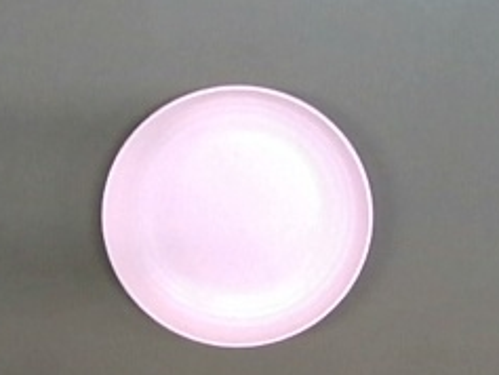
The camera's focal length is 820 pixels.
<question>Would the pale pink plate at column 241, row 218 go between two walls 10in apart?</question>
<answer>Yes.</answer>
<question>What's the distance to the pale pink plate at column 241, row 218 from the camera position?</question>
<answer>613mm.</answer>
